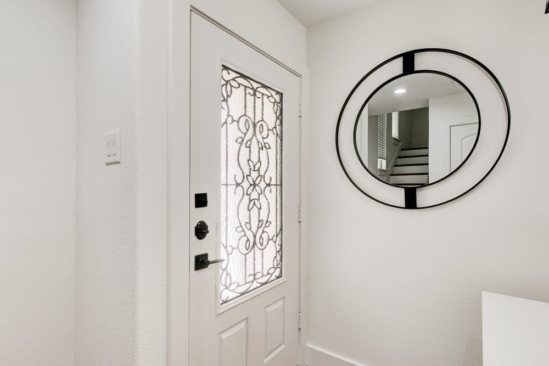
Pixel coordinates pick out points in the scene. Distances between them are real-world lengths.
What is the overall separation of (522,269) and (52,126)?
2394 mm

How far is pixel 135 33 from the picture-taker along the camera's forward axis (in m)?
1.03

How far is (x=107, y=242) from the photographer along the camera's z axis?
3.76 ft

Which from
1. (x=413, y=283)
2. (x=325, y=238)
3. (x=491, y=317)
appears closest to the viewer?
(x=491, y=317)

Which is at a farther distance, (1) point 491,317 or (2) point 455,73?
(2) point 455,73

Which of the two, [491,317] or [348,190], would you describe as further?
[348,190]

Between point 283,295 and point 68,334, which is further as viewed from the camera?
point 283,295

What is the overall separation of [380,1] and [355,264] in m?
1.69

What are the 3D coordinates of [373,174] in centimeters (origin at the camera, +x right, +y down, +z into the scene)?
(62, -5, 173)

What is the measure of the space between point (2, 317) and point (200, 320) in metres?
0.83

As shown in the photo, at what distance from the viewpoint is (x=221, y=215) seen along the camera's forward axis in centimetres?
137

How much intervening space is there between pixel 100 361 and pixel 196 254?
595 millimetres

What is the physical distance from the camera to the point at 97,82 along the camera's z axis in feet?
4.02

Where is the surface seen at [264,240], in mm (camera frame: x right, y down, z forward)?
(-61, 344, 1646)

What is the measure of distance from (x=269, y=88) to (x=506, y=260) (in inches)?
62.0

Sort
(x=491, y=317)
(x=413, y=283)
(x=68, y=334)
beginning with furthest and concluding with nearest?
1. (x=413, y=283)
2. (x=68, y=334)
3. (x=491, y=317)

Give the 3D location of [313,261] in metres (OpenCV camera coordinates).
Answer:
(0.29, 0.57, 1.99)

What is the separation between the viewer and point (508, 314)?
1.06 meters

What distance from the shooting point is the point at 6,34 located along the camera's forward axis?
1.19m

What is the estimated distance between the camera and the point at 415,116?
1621mm

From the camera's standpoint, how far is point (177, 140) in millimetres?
1145

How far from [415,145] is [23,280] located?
6.95 ft

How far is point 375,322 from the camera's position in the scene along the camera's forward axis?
5.68 feet
